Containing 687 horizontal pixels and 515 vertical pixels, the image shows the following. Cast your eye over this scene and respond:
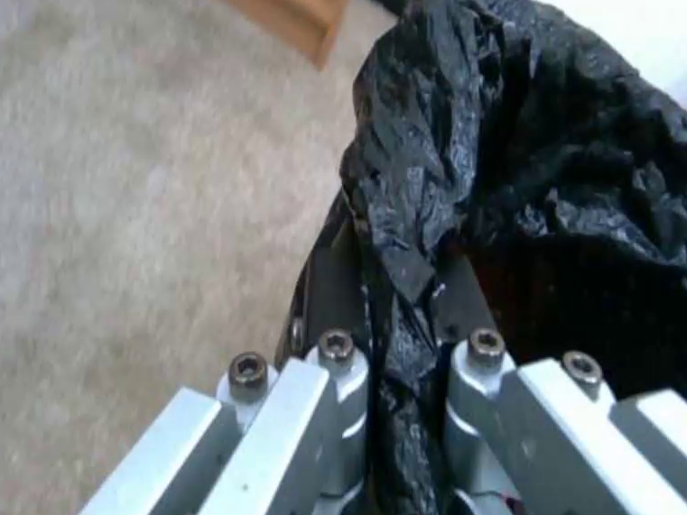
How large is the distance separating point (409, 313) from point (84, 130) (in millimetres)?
459

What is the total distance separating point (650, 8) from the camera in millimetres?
876

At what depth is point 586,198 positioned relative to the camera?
0.16 meters

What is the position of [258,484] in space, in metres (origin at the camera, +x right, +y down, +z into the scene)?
(-0.012, 0.025, 0.065)

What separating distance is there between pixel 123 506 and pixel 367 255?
0.203 ft

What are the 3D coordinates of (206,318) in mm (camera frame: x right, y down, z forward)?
(-125, 42, 401)

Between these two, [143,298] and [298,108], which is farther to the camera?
[298,108]

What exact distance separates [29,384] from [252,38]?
1.582 ft

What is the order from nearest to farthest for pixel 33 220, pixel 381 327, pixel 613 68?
1. pixel 381 327
2. pixel 613 68
3. pixel 33 220

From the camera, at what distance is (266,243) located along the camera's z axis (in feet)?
1.56

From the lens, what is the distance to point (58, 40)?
0.49 metres

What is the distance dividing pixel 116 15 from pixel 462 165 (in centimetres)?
57.9

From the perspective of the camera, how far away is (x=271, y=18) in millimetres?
680

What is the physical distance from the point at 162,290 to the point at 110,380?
76 mm

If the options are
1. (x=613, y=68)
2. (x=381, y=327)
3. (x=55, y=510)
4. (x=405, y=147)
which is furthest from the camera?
(x=55, y=510)

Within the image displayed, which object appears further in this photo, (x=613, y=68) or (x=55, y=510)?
(x=55, y=510)

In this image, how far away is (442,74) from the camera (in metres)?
0.13

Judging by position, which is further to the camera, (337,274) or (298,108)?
(298,108)

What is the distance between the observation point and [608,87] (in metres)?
0.15

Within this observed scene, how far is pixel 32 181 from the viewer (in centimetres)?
39.2

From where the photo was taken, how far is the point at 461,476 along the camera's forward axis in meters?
0.09

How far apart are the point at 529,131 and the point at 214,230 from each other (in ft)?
1.18

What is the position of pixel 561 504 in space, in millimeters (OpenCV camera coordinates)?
(34, 29, 69)
